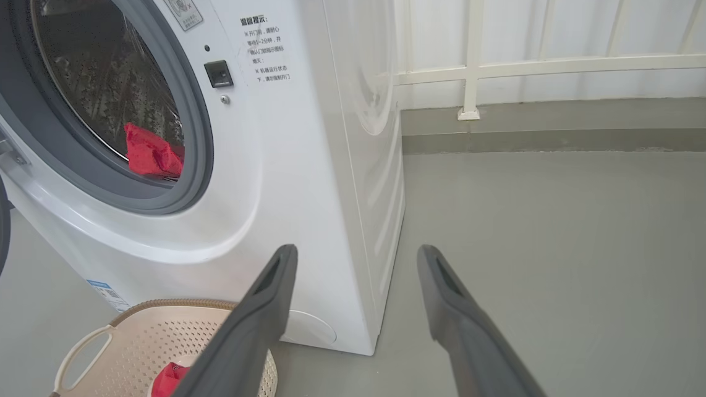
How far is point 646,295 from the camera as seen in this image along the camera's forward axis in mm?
495

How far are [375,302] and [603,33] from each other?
98.9 centimetres

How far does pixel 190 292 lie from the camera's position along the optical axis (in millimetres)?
486

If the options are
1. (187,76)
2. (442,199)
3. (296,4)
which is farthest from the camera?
(442,199)

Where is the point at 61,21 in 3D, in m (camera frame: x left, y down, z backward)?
(0.416, -0.253, -0.402)

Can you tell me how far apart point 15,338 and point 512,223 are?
1.170 metres

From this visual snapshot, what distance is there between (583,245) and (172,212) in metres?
0.742

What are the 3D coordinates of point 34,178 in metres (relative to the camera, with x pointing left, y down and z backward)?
(0.485, -0.031, -0.429)

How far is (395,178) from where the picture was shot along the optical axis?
23.28 inches

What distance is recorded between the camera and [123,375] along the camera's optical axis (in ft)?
1.524

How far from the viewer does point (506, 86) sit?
103.2 centimetres

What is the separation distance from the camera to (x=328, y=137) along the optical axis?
0.859 feet

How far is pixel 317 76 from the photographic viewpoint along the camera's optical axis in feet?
0.781

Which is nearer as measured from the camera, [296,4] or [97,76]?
[296,4]

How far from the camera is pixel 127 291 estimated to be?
0.548 metres

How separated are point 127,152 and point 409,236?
0.572 meters

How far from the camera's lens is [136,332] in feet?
1.600

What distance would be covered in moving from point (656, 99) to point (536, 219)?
0.703 meters

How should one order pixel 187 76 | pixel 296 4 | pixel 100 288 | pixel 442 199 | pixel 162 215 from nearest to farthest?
1. pixel 296 4
2. pixel 187 76
3. pixel 162 215
4. pixel 100 288
5. pixel 442 199

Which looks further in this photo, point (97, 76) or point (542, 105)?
point (542, 105)

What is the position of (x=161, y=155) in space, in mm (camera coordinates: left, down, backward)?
(291, -65, -447)

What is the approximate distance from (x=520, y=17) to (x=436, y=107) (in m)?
0.345

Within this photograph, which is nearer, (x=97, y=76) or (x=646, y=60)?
(x=97, y=76)
